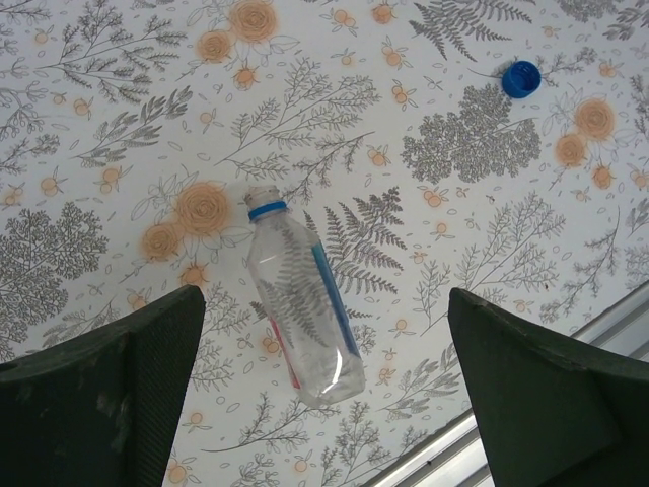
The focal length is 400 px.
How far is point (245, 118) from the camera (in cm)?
33.5
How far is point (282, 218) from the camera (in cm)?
29.4
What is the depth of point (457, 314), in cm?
14.0
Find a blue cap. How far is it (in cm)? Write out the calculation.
Pixel: (522, 78)
Opposite edges: (506, 94), (534, 65)
Apparent span = sqrt((534 - 506)**2 + (94 - 65)**2) = 40 px
Physical span ~ 3.5 cm
Distance from the camera = focal length * physical span / apparent span = 400 * 3.5 / 40 = 35.0 cm
